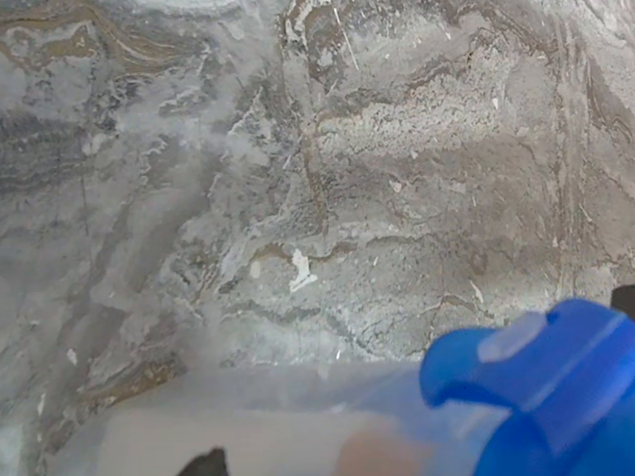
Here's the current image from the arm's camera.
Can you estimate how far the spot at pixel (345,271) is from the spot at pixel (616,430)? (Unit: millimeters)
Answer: Around 151 millimetres.
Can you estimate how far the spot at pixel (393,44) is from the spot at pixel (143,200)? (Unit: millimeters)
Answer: Around 129 millimetres.
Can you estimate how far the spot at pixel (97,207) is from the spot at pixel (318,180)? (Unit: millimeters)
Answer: Around 78 millimetres.
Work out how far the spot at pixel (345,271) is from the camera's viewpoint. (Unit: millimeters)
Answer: Around 243 millimetres.
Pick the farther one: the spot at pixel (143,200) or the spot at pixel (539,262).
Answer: The spot at pixel (539,262).
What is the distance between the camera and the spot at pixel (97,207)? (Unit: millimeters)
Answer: Around 192 millimetres.
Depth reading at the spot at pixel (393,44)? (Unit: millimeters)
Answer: Around 269 millimetres.
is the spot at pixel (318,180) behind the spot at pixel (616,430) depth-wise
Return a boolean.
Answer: True
